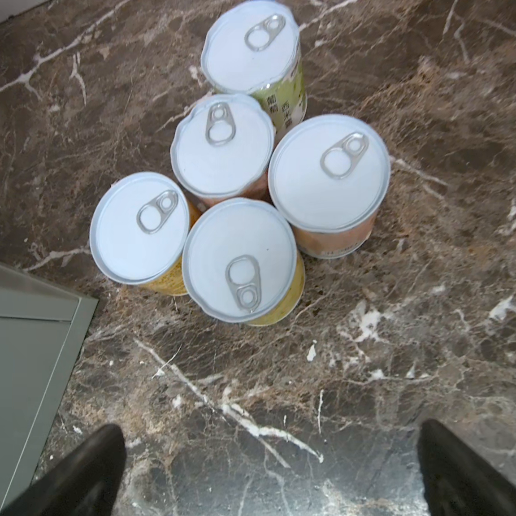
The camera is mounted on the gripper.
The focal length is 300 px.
Q: My camera shows the green can seen at (251, 51); should I move up or down in this frame to point straight at it?
A. down
B. up
A: B
Q: Is the target, the green can seen at (251, 51), left or right of where the fingers are?
A. left
B. right
A: A
Q: The floor can seen at (144, 217): offset from the fingertips, in the hand frame?
A. right by 0.087 meters, down by 0.020 meters, forward by 0.143 meters
B. left by 0.087 meters, up by 0.020 meters, forward by 0.143 meters
C. left by 0.087 meters, down by 0.020 meters, forward by 0.143 meters
D. right by 0.087 meters, up by 0.020 meters, forward by 0.143 meters
A: B
